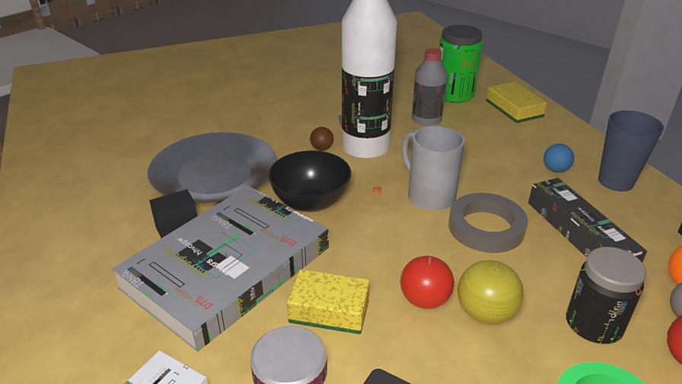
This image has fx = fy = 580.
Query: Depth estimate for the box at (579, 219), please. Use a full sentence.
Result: From where the picture was taken, the box at (579, 219) is about 83cm away.
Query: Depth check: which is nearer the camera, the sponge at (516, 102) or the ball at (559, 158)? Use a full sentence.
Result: Weighing the sponge at (516, 102) against the ball at (559, 158) for camera distance, the nearer is the ball.
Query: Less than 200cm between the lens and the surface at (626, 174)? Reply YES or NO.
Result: YES
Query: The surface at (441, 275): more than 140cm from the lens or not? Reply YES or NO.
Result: NO
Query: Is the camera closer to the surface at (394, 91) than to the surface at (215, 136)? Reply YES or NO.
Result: NO
